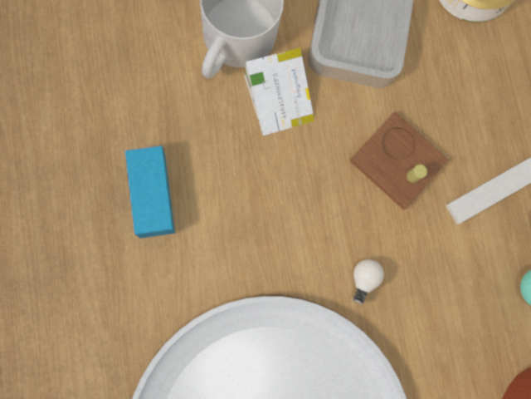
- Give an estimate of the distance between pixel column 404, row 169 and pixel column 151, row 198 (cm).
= 24
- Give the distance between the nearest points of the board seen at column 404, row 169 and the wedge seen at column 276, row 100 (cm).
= 5
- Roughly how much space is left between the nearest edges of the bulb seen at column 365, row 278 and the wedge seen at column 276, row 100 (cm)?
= 14
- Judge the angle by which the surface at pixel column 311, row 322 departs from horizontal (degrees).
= 25
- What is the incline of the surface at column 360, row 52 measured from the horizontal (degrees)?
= 0
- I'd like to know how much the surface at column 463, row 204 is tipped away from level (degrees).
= 0
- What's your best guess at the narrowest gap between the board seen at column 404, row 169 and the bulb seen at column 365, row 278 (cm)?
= 6
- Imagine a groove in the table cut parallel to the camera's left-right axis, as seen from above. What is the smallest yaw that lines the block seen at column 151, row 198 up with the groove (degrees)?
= 81
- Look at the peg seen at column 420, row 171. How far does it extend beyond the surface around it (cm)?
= 2
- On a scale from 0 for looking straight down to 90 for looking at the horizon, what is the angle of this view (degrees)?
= 11
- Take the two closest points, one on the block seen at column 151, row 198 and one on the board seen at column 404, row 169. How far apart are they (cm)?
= 18
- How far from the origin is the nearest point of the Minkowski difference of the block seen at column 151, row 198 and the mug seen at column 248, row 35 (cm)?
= 8
